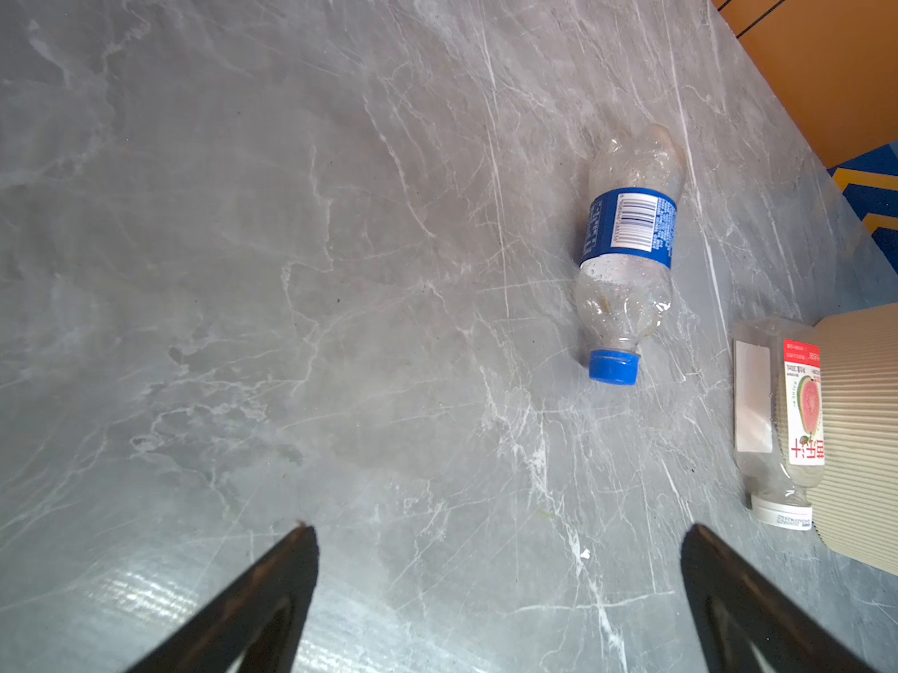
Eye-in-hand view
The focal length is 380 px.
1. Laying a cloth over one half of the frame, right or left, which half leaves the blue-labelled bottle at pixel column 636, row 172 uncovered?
left
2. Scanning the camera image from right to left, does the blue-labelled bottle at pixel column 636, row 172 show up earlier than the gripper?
yes
